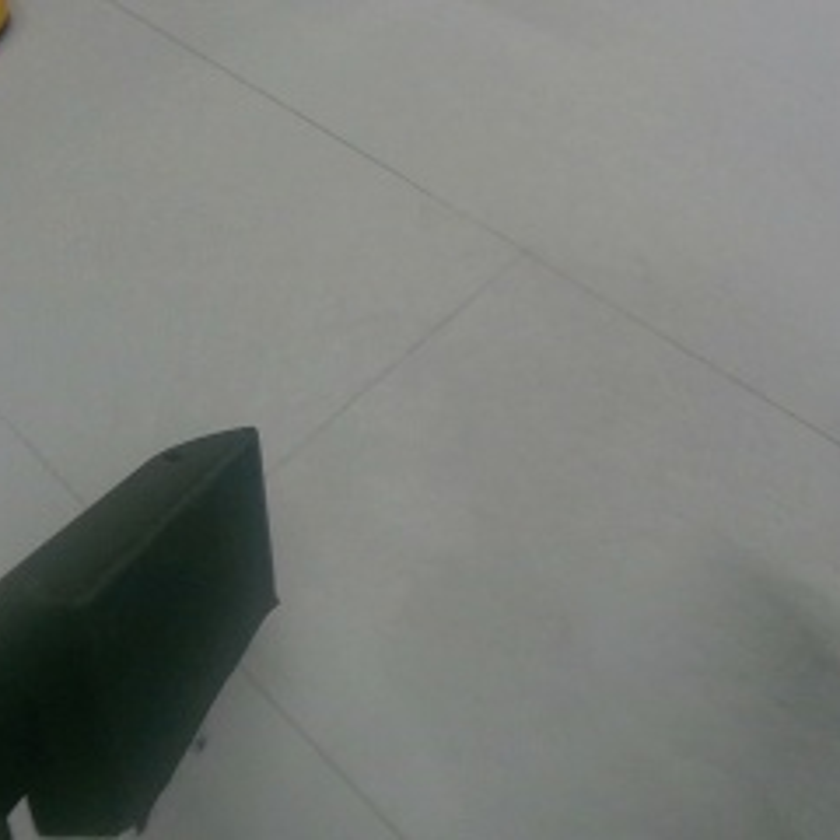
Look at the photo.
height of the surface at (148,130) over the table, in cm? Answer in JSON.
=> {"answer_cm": 0.0}
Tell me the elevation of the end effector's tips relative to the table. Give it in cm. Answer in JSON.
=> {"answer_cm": 1.7}
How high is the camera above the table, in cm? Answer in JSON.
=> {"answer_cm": 11.7}
